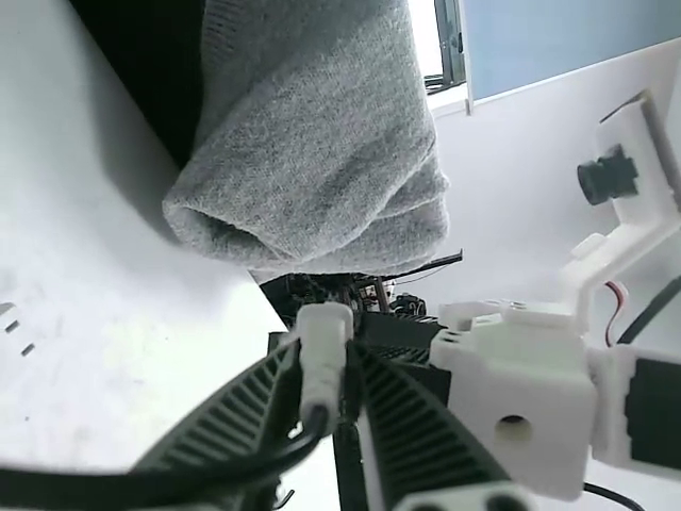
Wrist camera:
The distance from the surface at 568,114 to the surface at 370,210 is two hundred forty-nine centimetres.
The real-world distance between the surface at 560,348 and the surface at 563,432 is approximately two centimetres.
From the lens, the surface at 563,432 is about thirteen centimetres away.
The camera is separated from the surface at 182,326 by thirty-nine centimetres.
